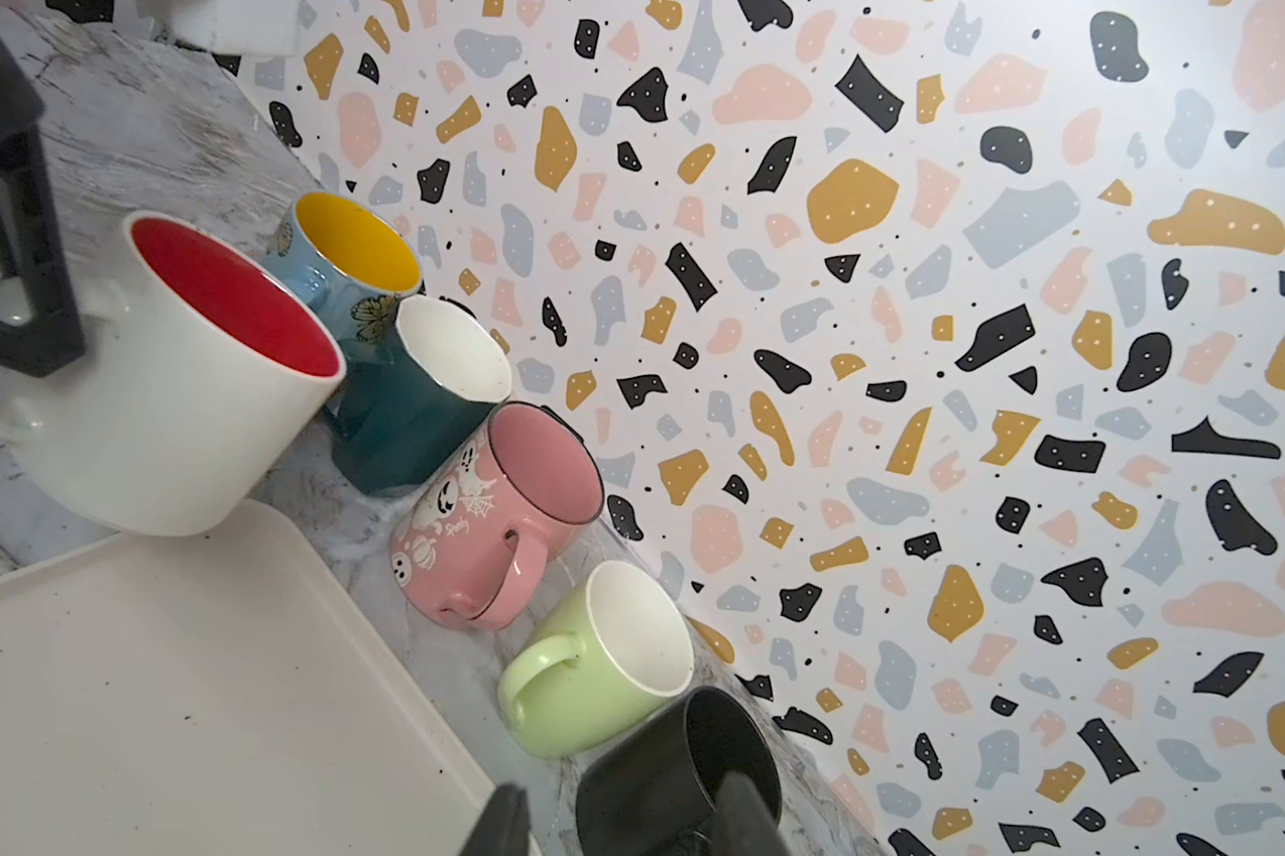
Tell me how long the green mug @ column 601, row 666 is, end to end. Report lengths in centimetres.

Approx. 12.0cm.

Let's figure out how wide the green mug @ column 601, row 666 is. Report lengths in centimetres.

Approx. 7.5cm.

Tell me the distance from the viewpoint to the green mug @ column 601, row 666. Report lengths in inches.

Approx. 14.2in.

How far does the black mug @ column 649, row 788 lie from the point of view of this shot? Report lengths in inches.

Approx. 14.8in.

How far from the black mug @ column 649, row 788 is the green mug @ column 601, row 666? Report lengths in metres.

Approx. 0.074m.

